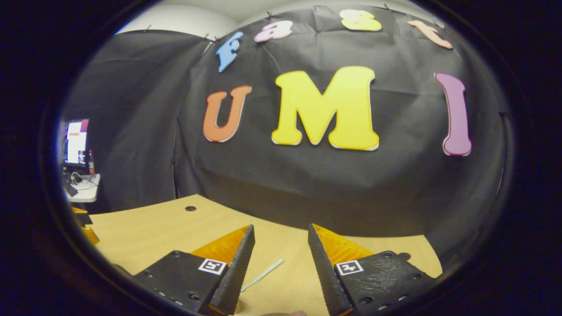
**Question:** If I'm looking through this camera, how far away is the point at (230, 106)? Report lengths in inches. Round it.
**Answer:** 26 in

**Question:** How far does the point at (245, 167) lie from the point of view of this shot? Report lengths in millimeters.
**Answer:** 584 mm

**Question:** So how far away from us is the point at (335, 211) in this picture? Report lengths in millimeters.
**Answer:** 444 mm

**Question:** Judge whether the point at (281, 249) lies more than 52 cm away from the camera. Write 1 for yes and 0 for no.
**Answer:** 0

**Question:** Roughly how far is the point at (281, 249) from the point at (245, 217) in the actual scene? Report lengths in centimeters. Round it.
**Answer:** 24 cm

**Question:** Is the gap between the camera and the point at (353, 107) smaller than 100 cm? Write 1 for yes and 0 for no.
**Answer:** 1

